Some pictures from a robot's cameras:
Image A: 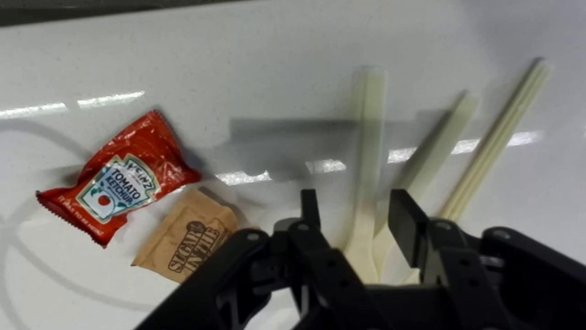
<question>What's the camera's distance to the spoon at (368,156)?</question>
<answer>Roughly 17.2 centimeters.</answer>
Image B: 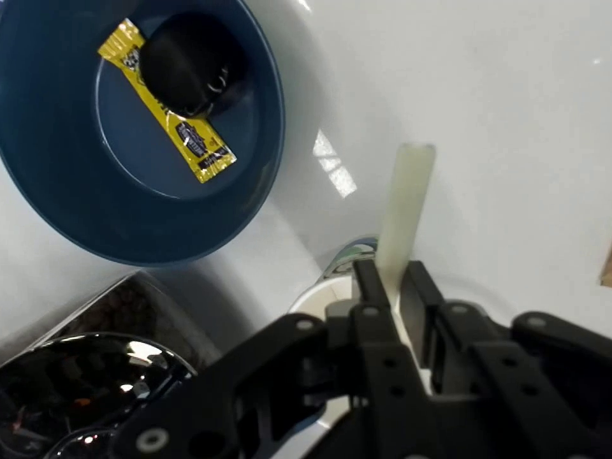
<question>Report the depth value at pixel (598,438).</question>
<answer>Roughly 7.5 centimeters.</answer>
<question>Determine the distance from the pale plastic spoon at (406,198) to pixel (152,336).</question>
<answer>Roughly 18.7 centimeters.</answer>
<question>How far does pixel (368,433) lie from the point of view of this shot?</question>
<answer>Roughly 8.0 centimeters.</answer>
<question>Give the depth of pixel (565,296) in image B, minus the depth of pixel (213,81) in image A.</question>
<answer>16.2 centimeters.</answer>
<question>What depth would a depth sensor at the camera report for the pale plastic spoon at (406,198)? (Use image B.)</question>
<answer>Roughly 14.9 centimeters.</answer>
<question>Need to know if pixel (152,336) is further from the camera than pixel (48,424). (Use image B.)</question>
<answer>Yes.</answer>
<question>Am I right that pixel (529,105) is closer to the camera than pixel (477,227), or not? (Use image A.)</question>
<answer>Yes.</answer>
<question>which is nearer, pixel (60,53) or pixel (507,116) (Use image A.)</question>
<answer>Pixel (60,53).</answer>
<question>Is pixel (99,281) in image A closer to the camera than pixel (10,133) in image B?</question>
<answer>Yes.</answer>
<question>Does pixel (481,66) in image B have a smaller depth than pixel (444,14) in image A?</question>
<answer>No.</answer>
